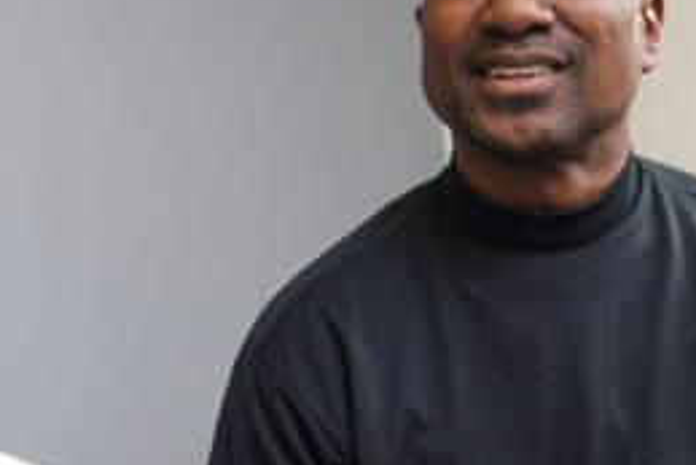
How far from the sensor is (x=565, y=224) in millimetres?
1563

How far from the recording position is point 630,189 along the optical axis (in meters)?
1.60

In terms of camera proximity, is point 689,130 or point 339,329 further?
point 689,130

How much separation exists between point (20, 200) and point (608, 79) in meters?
0.97

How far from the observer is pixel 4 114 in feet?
7.38

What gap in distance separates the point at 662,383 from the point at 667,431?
0.14ft

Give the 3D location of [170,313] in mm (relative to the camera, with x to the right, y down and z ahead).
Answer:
(-254, 116, 2411)

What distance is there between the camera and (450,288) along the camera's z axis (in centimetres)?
156

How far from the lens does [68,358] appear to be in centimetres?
229

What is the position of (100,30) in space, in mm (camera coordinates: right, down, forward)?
(-346, -283, 2355)

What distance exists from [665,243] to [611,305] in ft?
0.29

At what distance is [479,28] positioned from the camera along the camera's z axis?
1562 mm

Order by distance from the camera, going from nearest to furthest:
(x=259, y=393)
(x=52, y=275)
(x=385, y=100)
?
(x=259, y=393)
(x=52, y=275)
(x=385, y=100)

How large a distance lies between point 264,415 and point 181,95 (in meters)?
1.02

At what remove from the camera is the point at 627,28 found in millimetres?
1594

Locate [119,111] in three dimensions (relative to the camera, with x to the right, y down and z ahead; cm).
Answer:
(-32, -17, 237)

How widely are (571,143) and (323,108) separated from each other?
1106 mm

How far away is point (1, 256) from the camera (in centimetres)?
223

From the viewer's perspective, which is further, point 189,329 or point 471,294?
point 189,329

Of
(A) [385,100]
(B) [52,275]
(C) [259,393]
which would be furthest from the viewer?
(A) [385,100]

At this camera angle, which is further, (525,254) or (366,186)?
(366,186)

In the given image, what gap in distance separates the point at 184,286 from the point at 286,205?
0.23 m

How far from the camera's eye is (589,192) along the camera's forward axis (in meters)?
1.58
